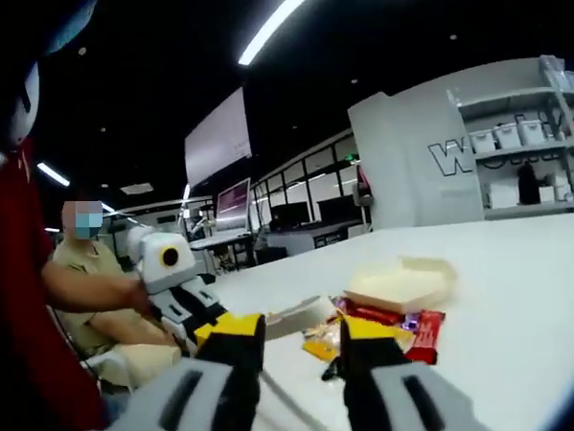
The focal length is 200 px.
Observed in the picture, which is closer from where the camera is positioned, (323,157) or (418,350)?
(418,350)

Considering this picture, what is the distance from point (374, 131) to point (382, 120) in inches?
8.80

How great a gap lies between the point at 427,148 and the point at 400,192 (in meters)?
0.739

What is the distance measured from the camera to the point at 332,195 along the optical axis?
4071 millimetres

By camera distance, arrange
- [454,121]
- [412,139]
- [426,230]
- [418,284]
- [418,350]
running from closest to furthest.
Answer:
[418,350]
[418,284]
[426,230]
[454,121]
[412,139]

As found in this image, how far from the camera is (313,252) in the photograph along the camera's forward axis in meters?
0.887

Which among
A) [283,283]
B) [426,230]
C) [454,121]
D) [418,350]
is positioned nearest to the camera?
[418,350]

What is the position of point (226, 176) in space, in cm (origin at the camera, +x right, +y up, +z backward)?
(-30.8, 19.8, -97.7)

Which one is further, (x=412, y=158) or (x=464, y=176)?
(x=412, y=158)

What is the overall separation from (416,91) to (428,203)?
1.627m

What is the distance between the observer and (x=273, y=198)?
5488 mm

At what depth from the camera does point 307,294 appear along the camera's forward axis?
0.399 meters

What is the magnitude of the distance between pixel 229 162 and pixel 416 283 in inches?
32.03

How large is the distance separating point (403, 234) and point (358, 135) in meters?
2.296

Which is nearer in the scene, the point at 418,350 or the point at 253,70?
the point at 418,350

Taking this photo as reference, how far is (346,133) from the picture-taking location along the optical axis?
3445mm

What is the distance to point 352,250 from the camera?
2.508ft

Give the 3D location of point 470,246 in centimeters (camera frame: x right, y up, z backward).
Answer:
(54.3, -8.6, -40.7)

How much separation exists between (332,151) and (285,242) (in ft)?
7.087

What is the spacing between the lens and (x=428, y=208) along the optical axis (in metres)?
2.164

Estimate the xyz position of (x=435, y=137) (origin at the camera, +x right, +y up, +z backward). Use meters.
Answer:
(1.920, 1.063, -1.955)

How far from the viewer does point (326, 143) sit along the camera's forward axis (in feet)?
12.877

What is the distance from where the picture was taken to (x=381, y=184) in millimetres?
2539
